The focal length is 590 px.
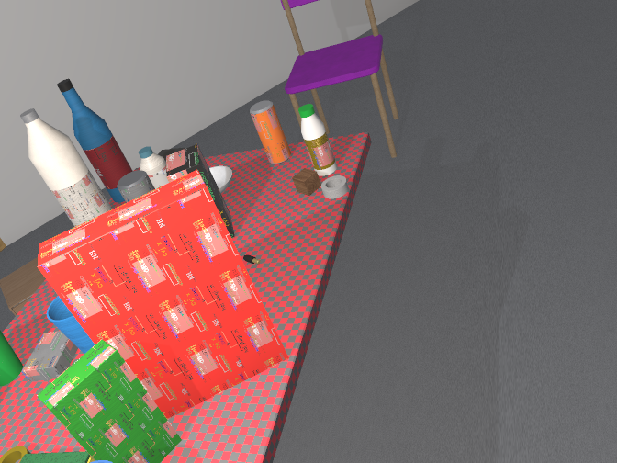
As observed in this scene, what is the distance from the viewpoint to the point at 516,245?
83.01 inches

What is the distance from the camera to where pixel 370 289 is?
215.1 cm

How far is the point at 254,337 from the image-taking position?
2.614ft

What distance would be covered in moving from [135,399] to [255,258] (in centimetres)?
38.6

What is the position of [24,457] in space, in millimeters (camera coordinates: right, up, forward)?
(-388, -308, 784)

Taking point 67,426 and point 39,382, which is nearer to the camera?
point 67,426

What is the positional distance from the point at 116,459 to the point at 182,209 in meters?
0.318

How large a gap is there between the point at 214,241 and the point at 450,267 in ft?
5.081

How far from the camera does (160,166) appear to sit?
1.296m

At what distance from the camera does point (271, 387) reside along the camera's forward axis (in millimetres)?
806

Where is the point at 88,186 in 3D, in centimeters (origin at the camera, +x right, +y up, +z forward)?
(-45.5, 9.4, 119.6)

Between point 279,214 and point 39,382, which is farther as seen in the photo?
point 279,214

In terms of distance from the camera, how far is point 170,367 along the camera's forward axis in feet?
2.531

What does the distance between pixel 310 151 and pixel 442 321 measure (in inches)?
38.60

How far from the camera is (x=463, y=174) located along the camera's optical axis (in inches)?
100.23

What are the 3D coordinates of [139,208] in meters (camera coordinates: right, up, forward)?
(-0.197, 0.027, 0.676)

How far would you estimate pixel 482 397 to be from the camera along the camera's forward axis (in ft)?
5.490

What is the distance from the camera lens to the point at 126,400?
0.699 meters

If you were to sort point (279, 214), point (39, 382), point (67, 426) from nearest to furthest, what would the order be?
point (67, 426) → point (39, 382) → point (279, 214)

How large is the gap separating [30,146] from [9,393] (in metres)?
0.471

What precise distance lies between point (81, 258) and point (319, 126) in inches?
24.29

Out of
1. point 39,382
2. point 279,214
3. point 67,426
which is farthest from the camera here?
point 279,214
